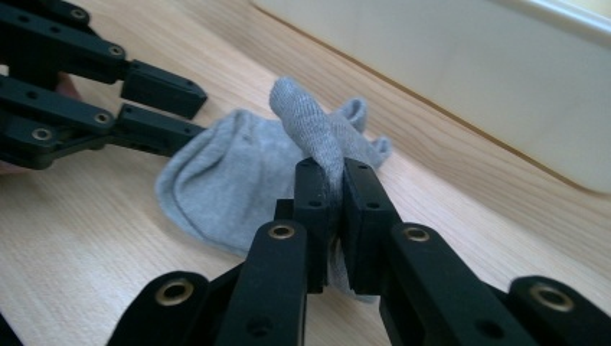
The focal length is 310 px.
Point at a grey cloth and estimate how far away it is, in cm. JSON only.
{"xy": [224, 180], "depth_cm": 15.3}
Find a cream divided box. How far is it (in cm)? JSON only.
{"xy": [506, 61], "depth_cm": 14.0}
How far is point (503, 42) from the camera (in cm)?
13.5
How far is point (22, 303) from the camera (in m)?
0.137
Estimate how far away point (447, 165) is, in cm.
17.2
